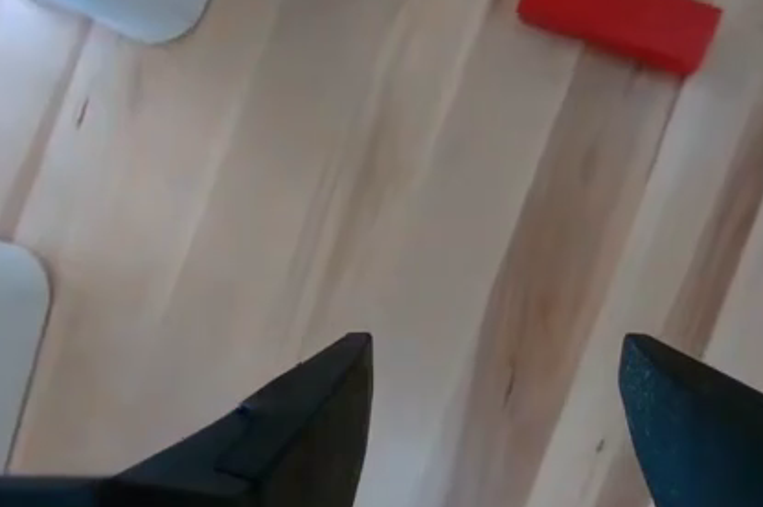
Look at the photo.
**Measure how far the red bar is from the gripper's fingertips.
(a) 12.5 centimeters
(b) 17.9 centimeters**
(b) 17.9 centimeters

